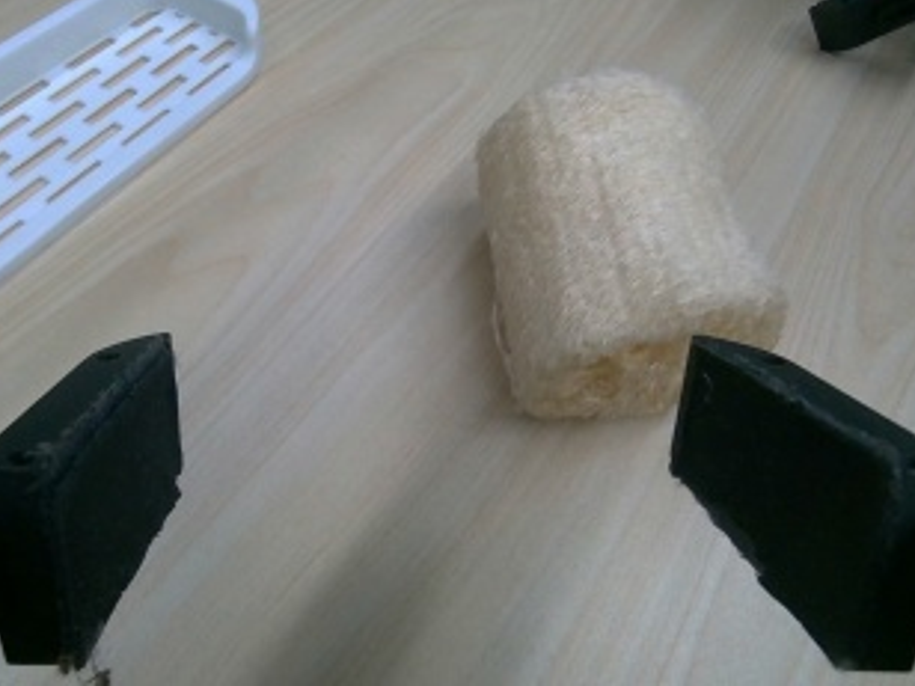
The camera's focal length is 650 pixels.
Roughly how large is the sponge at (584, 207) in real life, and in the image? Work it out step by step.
True span ~ 8.6 cm
Opposite edges: (532, 93), (673, 401)
Span in the image = sqrt((673 - 532)**2 + (401 - 93)**2) = 339 px
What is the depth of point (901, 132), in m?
0.249
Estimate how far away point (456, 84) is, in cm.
24.5
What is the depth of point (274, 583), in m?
0.151
